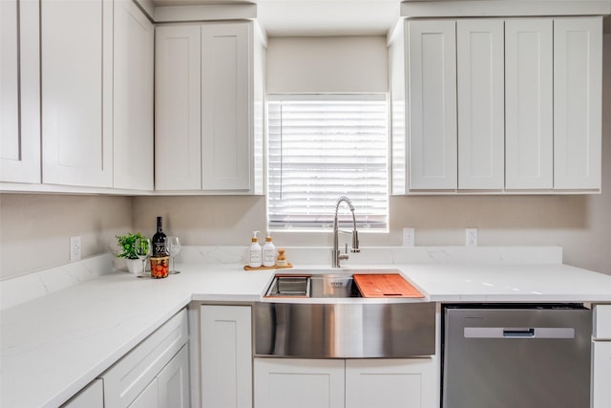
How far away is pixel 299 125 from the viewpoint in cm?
219

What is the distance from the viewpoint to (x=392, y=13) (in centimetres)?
187

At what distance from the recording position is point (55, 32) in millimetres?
1108

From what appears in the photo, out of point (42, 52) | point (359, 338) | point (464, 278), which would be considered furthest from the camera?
point (464, 278)

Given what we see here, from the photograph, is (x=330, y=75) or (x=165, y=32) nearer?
(x=165, y=32)

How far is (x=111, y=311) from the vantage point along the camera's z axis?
1194mm

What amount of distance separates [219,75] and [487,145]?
153 cm

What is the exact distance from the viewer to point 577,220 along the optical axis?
6.84ft

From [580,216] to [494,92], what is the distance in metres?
1.04

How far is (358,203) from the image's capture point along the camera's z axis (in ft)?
7.16

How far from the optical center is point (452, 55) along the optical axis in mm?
1784

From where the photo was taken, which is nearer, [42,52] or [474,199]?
[42,52]

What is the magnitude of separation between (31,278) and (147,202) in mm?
872

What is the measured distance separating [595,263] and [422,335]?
59.9 inches

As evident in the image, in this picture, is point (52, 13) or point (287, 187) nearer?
point (52, 13)

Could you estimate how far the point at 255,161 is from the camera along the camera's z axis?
1.86 m

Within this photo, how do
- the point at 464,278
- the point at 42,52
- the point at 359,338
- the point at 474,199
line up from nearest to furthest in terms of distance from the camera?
the point at 42,52
the point at 359,338
the point at 464,278
the point at 474,199

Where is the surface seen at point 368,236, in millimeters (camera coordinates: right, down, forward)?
(413, 211, 2123)

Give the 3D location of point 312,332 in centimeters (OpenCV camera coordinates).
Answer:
(3, 56, 142)

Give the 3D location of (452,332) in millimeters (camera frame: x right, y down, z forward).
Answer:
(638, 561, 1422)

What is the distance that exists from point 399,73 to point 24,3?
5.51ft

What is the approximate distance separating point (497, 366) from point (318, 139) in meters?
1.56

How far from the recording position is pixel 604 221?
208cm
